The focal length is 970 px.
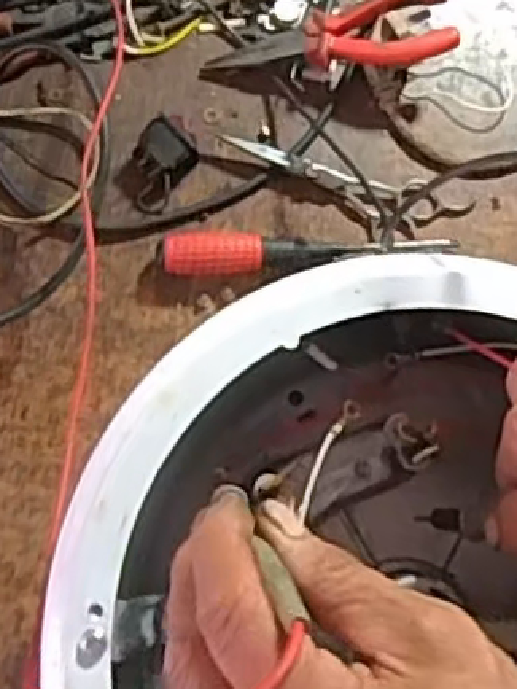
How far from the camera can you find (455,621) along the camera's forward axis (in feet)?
0.968

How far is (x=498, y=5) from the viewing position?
586mm

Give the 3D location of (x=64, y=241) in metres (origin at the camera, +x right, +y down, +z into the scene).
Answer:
(-0.110, -0.058, 0.542)

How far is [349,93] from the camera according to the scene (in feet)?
1.862

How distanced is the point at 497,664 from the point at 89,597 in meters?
0.122

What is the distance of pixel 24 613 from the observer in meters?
0.504

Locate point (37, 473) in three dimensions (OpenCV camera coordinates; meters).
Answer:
(-0.115, 0.065, 0.518)

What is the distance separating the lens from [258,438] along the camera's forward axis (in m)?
0.386

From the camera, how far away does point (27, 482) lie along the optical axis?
51.7 cm

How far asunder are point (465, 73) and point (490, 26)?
39mm

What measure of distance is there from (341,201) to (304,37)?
98mm

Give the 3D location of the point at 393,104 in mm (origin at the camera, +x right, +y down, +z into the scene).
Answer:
(80, -141, 561)

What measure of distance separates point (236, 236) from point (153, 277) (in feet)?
0.172

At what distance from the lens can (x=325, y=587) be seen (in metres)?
0.298

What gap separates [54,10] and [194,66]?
9.2cm

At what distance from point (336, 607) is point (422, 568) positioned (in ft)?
0.363

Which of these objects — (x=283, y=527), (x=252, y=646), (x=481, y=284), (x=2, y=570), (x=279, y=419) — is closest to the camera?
(x=252, y=646)

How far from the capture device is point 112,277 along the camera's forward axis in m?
0.542

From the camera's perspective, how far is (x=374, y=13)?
0.553m

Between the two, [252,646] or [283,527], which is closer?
[252,646]

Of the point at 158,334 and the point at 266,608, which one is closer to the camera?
the point at 266,608

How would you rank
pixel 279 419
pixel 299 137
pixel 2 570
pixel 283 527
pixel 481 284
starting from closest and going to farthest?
1. pixel 283 527
2. pixel 481 284
3. pixel 279 419
4. pixel 2 570
5. pixel 299 137
